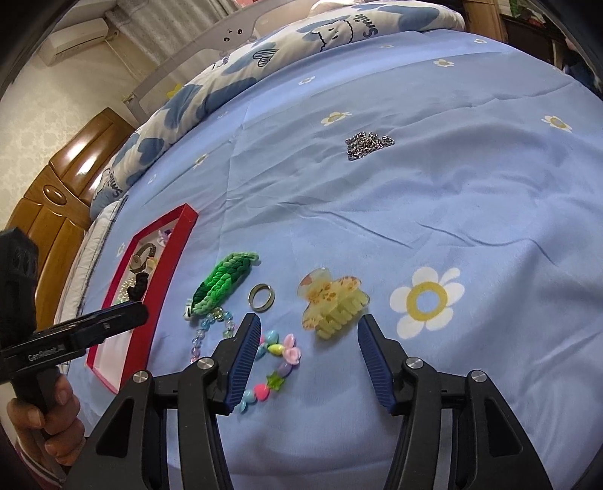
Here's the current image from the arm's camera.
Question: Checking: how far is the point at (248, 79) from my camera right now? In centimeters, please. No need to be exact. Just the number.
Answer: 62

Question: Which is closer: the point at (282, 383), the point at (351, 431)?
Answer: point at (351, 431)

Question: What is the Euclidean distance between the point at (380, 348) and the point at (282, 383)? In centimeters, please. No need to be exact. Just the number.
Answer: 8

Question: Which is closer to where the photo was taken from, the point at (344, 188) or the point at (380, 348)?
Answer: point at (380, 348)

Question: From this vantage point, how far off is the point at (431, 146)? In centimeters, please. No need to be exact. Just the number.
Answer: 18

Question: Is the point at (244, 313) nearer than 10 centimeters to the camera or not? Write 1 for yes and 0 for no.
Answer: 0

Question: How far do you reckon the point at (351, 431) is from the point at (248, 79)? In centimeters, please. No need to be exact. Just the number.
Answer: 92

